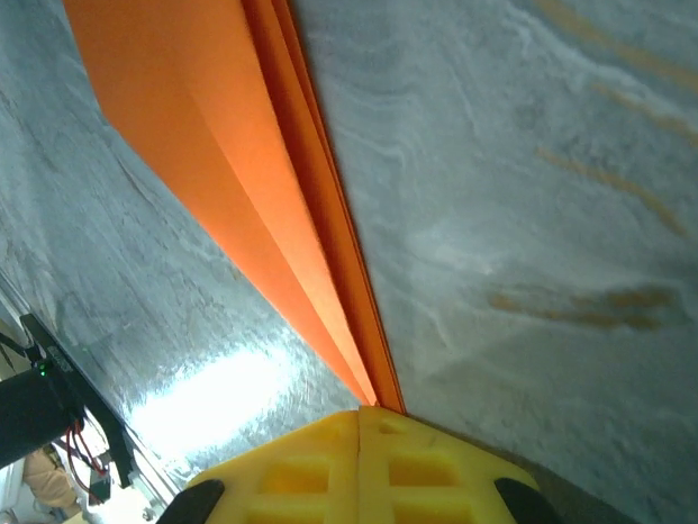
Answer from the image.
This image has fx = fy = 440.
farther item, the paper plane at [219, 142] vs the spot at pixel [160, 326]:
spot at pixel [160, 326]
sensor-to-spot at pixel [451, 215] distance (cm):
6.5
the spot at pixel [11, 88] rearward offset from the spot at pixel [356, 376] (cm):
11.5
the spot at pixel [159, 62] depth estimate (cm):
10.9
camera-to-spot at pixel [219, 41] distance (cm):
8.9
